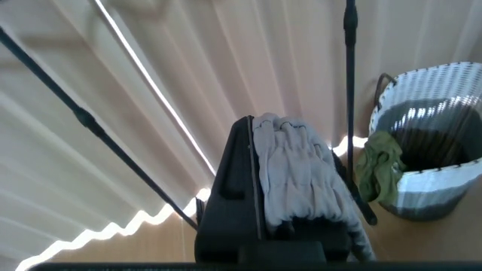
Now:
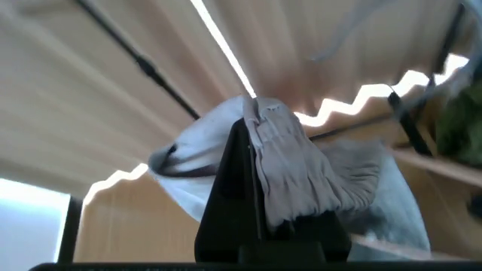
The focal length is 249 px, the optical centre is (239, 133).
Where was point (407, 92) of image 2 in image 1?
[343, 148]
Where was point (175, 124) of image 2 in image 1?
[124, 181]
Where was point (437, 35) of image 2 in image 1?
[355, 100]
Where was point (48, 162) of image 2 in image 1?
out of view
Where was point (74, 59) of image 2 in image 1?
[17, 113]
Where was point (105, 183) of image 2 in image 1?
[41, 257]
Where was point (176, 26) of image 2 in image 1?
[123, 87]
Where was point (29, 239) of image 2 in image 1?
out of view
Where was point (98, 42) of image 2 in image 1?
[44, 98]
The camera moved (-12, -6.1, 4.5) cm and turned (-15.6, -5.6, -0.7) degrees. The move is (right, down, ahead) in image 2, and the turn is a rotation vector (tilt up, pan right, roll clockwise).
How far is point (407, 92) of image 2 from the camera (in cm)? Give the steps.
Match in image 1: (343, 148)
Lens distortion: small
Corrected for the turn = (343, 148) rotated by (15.6, 5.6, 0.7) degrees = (376, 80)
Parallax in x = 376 - 407 = -31 px
Pixels from centre = 376 - 239 = 137 px
Depth = (focal length * move right - pixels from centre * move ahead) / parallax = (249 * (-12) - 137 * 4.5) / (-31) = (-2988 - 616.5) / (-31) = -3604.5 / (-31) = 116.3 cm
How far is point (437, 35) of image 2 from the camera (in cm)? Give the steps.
Match in image 1: (355, 100)
Lens distortion: small
Corrected for the turn = (355, 100) rotated by (15.6, 5.6, 0.7) degrees = (398, 24)
Parallax in x = 398 - 437 = -39 px
Pixels from centre = 398 - 239 = 159 px
Depth = (focal length * move right - pixels from centre * move ahead) / parallax = (249 * (-12) - 159 * 4.5) / (-39) = (-2988 - 715.5) / (-39) = -3703.5 / (-39) = 95.0 cm
